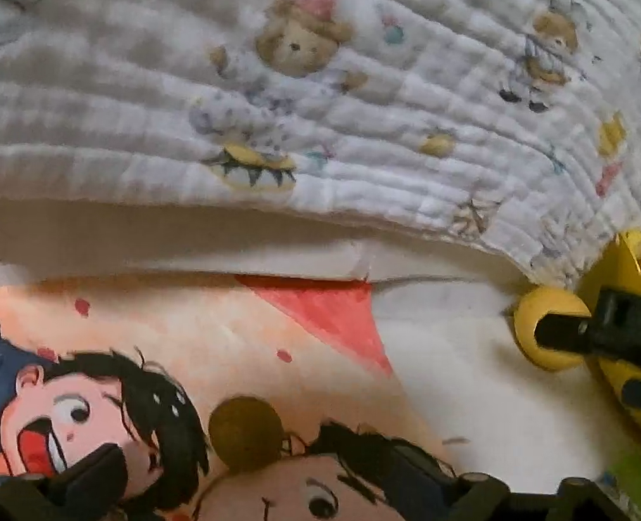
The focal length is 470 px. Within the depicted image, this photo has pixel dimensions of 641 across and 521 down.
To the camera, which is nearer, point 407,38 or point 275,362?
point 407,38

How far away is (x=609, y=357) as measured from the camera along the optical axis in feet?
0.518

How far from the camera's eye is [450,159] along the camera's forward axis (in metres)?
0.198

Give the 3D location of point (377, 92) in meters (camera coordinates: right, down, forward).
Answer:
(0.022, -0.061, 0.162)

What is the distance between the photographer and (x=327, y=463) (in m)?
0.178

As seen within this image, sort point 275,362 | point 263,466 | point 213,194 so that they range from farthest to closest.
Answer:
point 275,362, point 263,466, point 213,194

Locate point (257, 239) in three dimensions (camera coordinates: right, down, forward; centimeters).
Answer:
(-2.6, -0.9, 19.0)

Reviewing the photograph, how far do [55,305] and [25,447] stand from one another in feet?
0.219

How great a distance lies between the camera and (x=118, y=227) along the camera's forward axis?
0.158 m

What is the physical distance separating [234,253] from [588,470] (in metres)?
0.242

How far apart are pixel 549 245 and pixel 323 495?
0.654 feet

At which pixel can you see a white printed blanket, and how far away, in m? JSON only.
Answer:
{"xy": [250, 89], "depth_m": 0.136}

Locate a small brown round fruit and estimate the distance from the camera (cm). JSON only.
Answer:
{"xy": [247, 435], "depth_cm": 16.6}

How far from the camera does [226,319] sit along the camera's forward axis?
21.2 cm

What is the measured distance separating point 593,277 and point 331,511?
299mm

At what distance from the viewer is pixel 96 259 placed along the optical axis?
0.165 metres

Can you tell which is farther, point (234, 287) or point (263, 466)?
point (234, 287)

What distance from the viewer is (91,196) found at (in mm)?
113

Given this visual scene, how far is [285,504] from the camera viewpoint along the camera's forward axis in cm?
15.4
